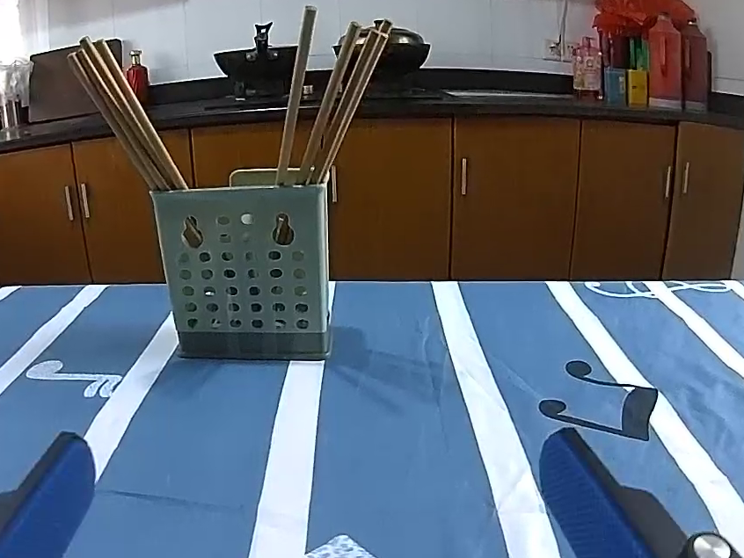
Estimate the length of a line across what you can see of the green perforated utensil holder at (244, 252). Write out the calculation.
True span ≈ 12.9 cm
Opposite edges: (164, 269), (328, 263)
Apparent span = √((328 - 164)² + (269 - 263)²) = 164 px
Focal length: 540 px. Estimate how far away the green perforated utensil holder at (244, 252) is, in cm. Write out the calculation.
Distance from the camera = focal length · true span / apparent span = 540 · 12.9 / 164 = 42.5 cm
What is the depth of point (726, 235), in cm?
157.3
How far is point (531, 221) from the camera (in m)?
1.576
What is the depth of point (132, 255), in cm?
161.6
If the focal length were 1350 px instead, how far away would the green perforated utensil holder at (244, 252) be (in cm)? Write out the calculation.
Distance from the camera = focal length · true span / apparent span = 1350 · 12.9 / 164 = 106.2 cm
